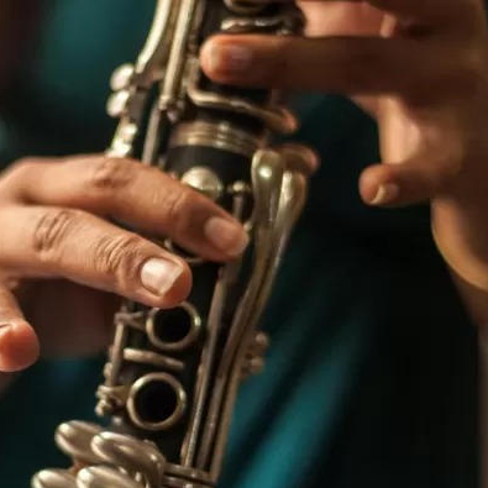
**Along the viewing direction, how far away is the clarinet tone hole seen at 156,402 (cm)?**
50.0cm

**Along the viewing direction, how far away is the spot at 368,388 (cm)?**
64.4cm

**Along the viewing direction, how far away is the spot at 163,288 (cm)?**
47.1cm

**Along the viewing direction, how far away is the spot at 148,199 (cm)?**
49.0cm

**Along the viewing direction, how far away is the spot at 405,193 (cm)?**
48.9cm

